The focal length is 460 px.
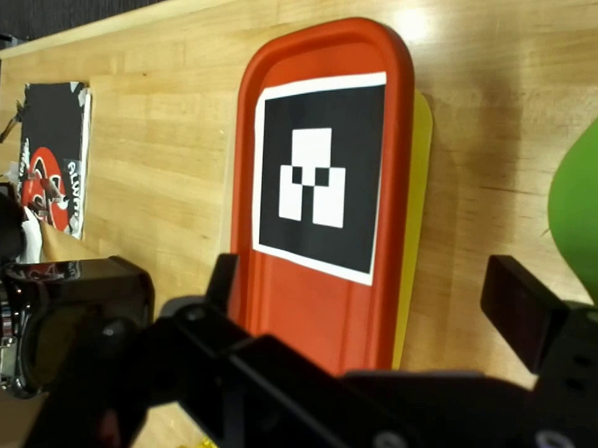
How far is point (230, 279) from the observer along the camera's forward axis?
134mm

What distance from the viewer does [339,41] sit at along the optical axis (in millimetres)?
215

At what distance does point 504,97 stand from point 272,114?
0.12 meters

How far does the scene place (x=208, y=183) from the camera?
1.387ft

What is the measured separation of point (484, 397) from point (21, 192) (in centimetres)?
88.7

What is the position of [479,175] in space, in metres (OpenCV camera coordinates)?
(0.098, -0.026, 0.253)

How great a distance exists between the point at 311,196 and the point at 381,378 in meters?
0.15

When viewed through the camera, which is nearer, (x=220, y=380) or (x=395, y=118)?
(x=220, y=380)

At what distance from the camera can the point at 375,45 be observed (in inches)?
7.90

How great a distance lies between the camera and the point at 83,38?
624mm

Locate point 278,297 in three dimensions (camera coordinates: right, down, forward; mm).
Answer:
(-12, 43, 263)

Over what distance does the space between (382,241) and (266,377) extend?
0.12m

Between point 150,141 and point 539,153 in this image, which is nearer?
point 539,153

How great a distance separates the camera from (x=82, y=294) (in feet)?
1.46

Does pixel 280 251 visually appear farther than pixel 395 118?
Yes

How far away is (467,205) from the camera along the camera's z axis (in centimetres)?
25.8

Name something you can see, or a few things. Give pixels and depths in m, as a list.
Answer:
- red lid (308,310): 0.243 m

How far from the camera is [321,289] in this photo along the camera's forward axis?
0.771ft
